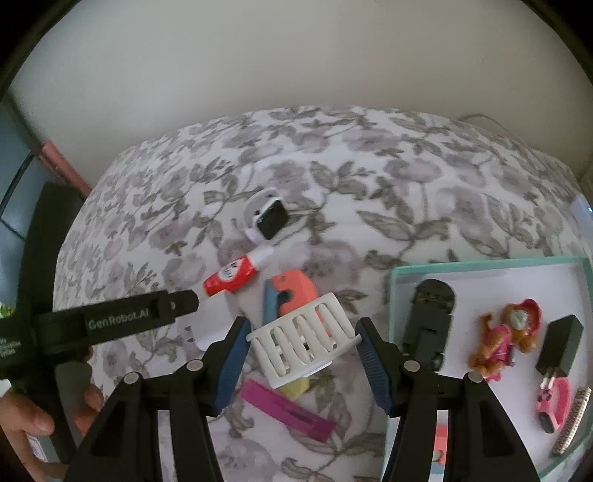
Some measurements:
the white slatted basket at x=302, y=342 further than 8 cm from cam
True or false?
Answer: true
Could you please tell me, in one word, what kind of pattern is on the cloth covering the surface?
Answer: Floral
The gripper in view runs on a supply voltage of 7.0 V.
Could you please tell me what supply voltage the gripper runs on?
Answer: The gripper runs on a supply voltage of 7.0 V.
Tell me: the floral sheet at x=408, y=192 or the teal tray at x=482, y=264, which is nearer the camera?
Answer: That's the teal tray.
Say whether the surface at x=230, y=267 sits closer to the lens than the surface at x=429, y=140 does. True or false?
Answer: true
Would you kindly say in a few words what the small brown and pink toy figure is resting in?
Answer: The teal-rimmed tray
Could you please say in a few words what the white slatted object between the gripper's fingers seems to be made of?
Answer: White plastic
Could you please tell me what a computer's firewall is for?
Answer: Blocking unwanted network traffic
